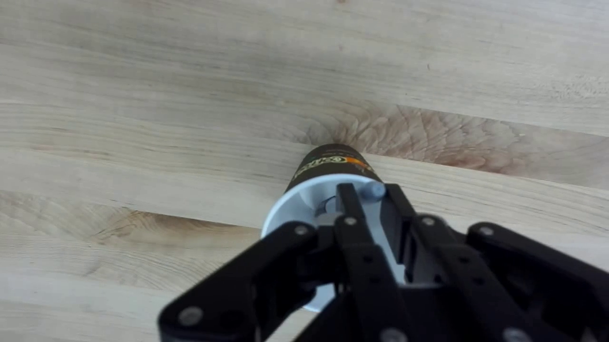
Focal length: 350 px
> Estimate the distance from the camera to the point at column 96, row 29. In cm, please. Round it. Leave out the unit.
26
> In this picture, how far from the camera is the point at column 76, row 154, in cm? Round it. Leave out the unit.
29
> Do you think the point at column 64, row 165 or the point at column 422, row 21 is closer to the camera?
point at column 422, row 21
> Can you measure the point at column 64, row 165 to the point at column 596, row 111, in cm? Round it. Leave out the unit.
43
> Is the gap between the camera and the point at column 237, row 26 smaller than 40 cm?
Yes.
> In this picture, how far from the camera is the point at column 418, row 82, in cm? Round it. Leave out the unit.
26
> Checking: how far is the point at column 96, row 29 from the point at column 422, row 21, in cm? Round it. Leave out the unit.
24
